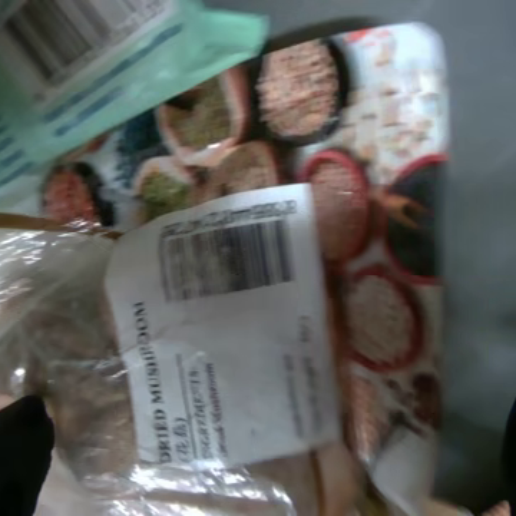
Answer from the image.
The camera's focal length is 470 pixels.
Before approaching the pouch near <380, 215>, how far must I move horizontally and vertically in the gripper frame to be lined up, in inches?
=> 1.0 in to the right, 1.6 in up.
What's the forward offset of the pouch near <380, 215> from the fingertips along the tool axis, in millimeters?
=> 15 mm.
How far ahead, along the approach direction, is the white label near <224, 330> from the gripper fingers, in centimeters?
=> 0.5 cm.
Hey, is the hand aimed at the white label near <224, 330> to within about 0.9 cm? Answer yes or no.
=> No.
